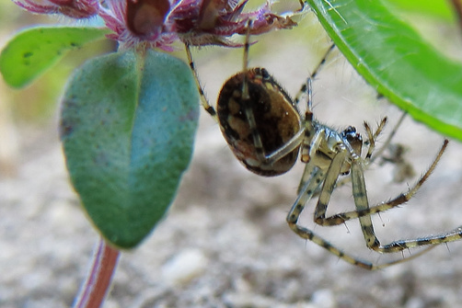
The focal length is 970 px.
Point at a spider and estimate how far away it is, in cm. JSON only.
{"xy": [323, 160], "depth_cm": 5.0}
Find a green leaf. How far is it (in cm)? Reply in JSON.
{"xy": [421, 62], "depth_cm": 4.9}
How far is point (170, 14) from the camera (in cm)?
3.8
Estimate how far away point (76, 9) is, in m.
0.039
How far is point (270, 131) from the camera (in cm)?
4.5
